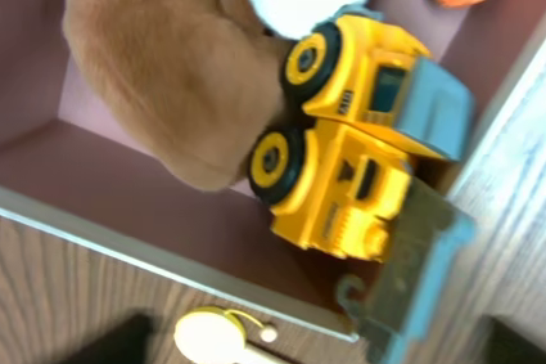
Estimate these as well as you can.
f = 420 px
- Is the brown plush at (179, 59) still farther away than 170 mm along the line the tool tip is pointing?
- no
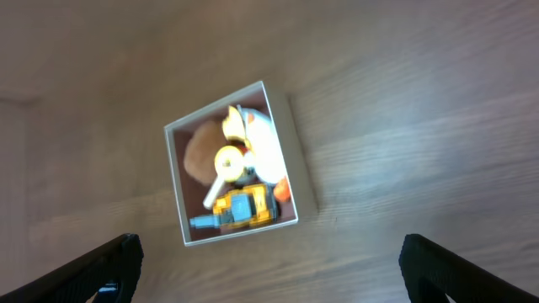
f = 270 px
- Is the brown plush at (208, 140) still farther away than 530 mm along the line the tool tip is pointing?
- no
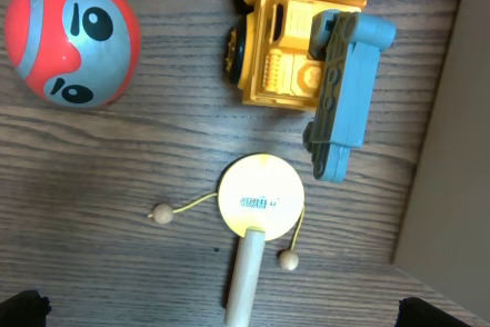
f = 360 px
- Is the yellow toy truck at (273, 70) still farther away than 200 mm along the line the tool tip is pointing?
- no
